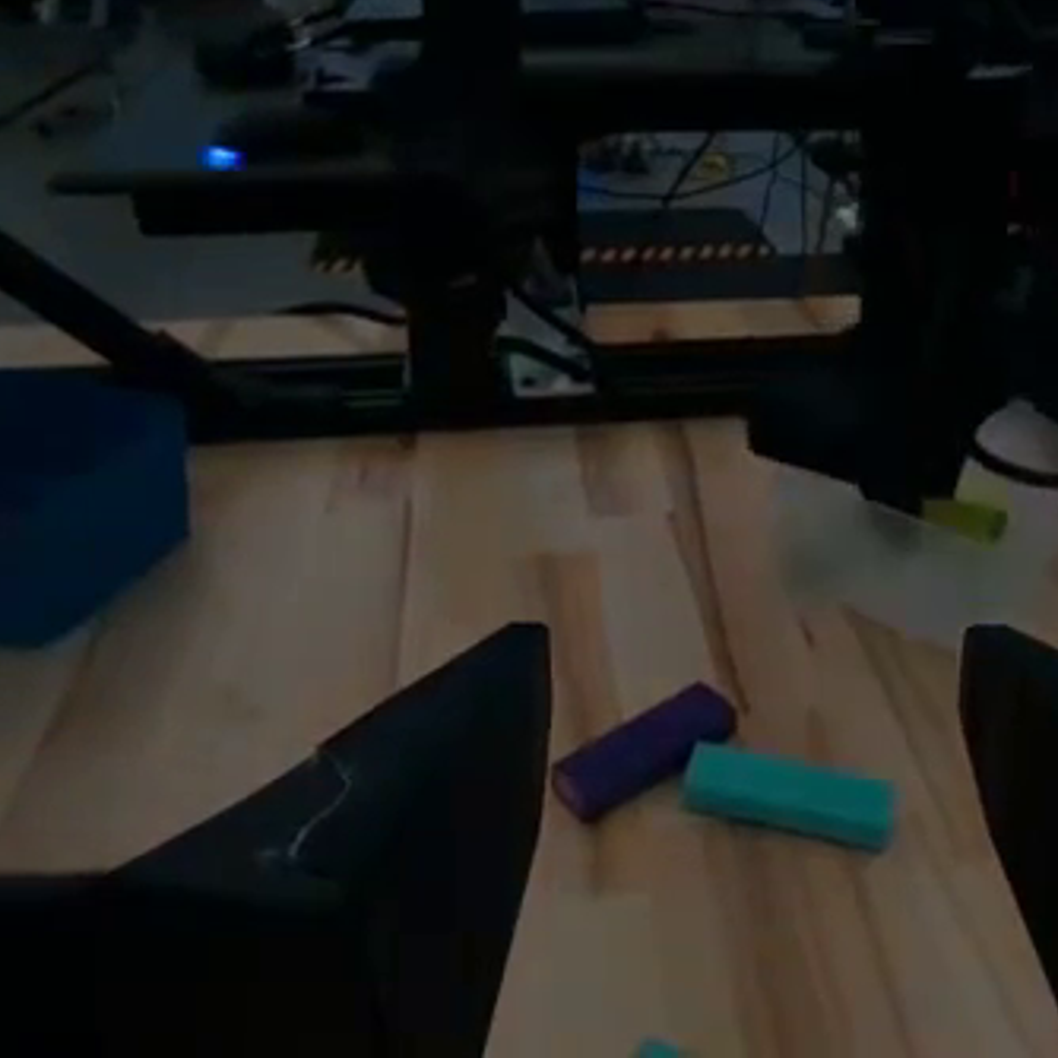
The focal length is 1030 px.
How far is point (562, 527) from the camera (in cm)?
54.2
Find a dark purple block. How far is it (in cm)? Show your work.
Position in the image: (641, 752)
Edge pixels: (562, 798), (730, 703)
Size in pixels = √((730 - 562)² + (798 - 703)²) = 193 px
Physical size ≈ 7.8 cm
Depth = focal length × physical size / size in pixels = 1030 × 7.8 / 193 = 41.6 cm
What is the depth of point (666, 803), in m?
0.39
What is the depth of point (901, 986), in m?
0.33
